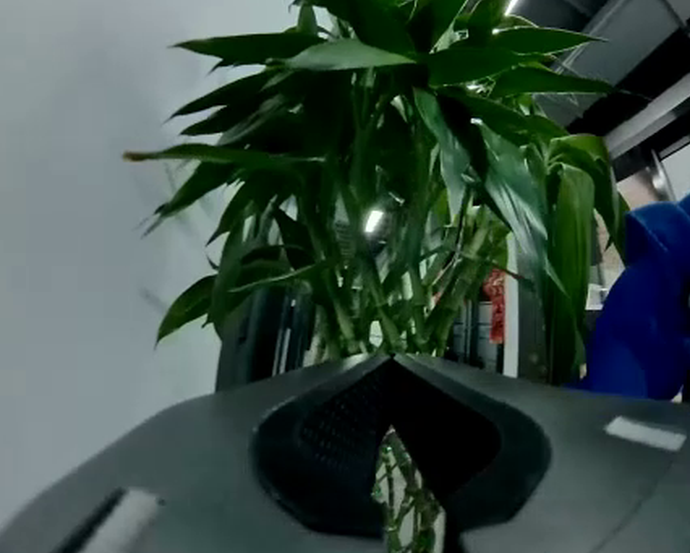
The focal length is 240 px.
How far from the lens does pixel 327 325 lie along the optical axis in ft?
1.041

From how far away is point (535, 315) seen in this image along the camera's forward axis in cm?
218.1

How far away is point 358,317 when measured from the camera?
297mm

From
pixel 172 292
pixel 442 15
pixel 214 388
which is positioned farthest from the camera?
pixel 214 388

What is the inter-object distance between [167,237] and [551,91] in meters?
0.565

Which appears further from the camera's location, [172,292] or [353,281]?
[172,292]

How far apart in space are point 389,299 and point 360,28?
0.942 ft

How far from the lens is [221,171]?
0.784ft

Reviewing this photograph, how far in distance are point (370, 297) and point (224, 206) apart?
15.64 inches

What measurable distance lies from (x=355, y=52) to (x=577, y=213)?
21.1 cm

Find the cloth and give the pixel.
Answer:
(660, 297)

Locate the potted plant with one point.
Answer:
[404, 148]

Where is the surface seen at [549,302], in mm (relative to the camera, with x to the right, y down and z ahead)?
(156, 26, 151)

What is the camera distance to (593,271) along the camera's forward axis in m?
1.742

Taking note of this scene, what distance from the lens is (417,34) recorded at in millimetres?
214

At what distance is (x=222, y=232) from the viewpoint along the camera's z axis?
42.2cm

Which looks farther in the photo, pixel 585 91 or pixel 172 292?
pixel 172 292

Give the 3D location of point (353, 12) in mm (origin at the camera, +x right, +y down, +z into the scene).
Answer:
(-3, -226, 140)

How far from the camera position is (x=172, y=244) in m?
0.361
